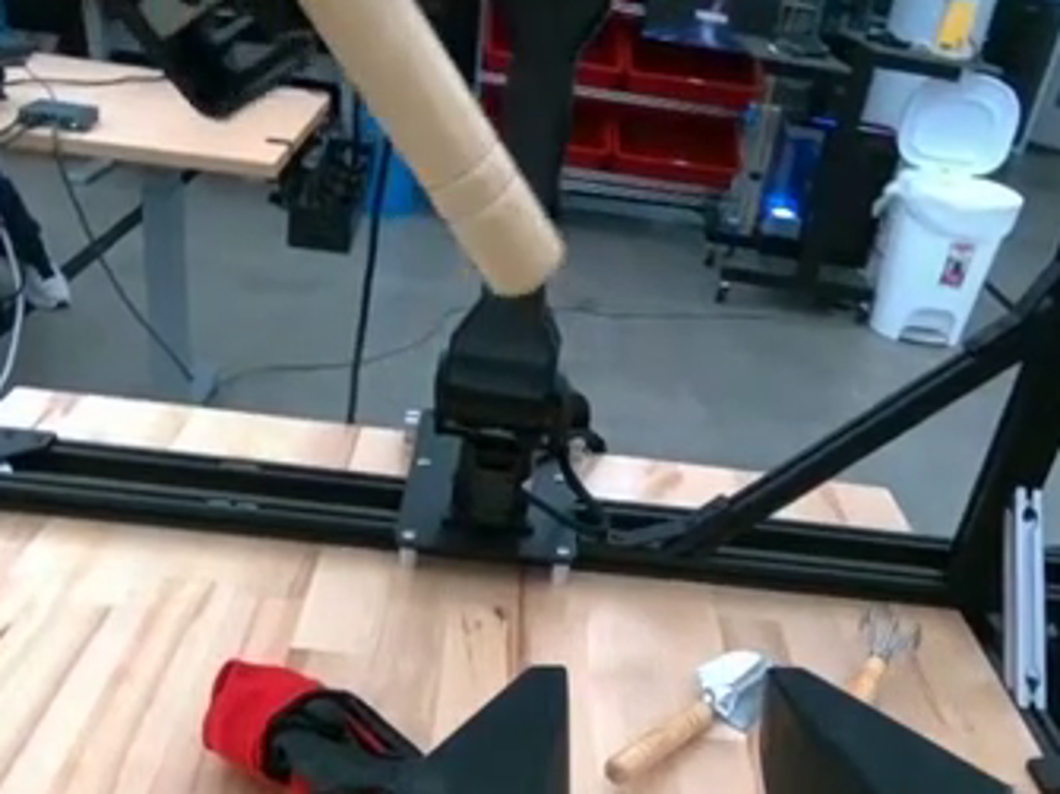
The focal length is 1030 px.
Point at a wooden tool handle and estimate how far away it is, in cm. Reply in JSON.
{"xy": [488, 175], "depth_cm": 19.3}
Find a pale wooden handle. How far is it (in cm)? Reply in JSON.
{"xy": [874, 672], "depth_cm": 66.5}
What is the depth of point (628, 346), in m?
3.51
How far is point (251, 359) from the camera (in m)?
2.93
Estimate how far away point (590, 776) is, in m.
0.57
